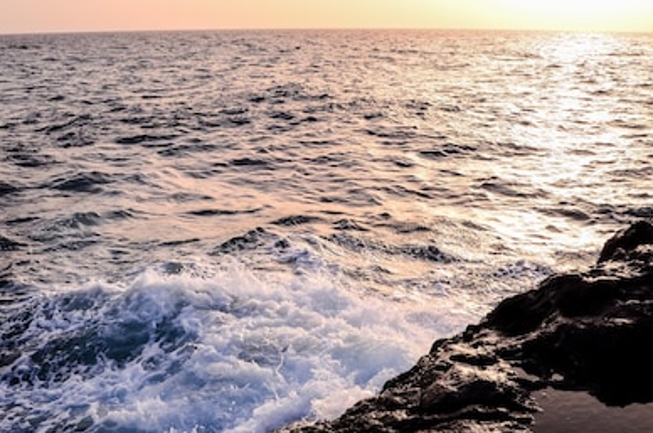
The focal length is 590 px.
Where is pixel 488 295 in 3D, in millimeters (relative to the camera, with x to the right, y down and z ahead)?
(2608, 1276, 9370)

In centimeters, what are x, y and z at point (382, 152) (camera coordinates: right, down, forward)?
(194, -216, 2049)

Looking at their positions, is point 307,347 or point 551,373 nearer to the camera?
point 551,373

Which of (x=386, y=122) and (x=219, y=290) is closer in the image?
(x=219, y=290)

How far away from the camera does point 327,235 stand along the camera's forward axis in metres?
12.1

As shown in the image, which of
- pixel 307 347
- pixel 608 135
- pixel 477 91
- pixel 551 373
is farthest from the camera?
pixel 477 91

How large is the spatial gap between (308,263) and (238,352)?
10.1 feet

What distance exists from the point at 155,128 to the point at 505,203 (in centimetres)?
1454

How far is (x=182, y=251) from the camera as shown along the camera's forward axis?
1100 centimetres

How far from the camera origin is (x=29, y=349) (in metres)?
7.85

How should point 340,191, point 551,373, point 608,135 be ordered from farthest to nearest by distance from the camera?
1. point 608,135
2. point 340,191
3. point 551,373

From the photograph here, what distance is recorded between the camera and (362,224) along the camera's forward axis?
12.9m

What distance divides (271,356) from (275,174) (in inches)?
409

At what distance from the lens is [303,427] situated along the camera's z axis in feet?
15.4

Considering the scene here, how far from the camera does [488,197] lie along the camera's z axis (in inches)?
599

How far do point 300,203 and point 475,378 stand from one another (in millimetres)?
10027

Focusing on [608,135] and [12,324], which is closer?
[12,324]

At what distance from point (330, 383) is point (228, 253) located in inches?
183

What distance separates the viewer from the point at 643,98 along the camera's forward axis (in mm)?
33821

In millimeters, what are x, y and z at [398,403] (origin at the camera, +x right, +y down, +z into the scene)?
(607, 1585, 4877)

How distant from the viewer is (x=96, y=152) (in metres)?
19.6

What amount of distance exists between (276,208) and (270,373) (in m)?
7.31

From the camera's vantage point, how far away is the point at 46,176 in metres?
16.6
